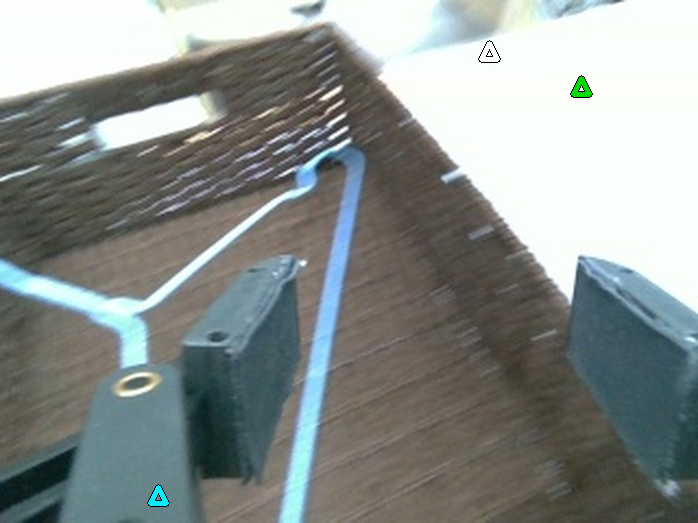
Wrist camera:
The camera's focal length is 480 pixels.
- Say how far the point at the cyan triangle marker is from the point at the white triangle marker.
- 22.7 inches
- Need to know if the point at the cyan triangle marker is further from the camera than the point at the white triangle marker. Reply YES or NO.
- NO
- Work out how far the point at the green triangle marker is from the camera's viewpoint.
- 18.1 inches
